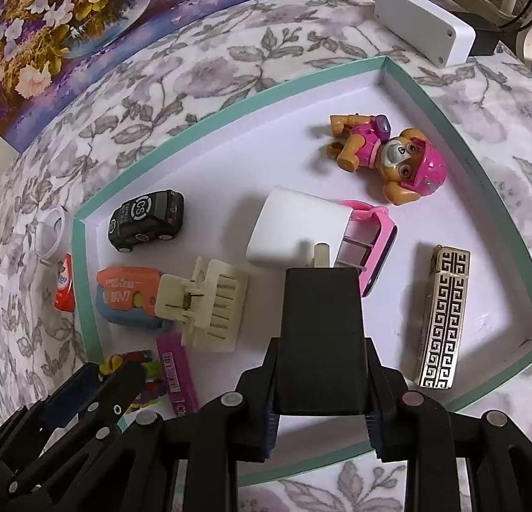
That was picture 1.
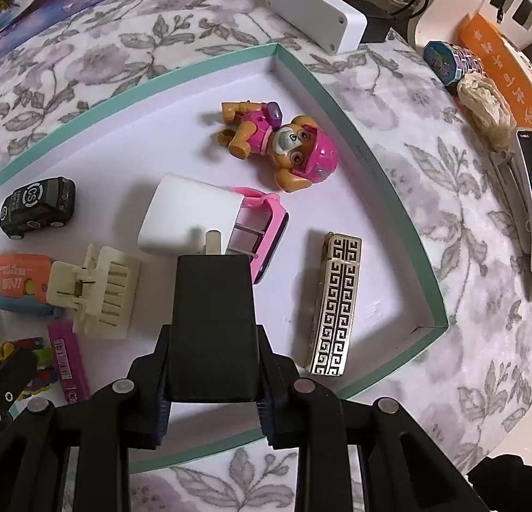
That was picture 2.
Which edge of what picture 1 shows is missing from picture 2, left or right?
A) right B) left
B
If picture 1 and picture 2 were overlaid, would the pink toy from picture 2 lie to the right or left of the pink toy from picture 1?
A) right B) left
B
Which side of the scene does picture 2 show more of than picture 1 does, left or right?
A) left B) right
B
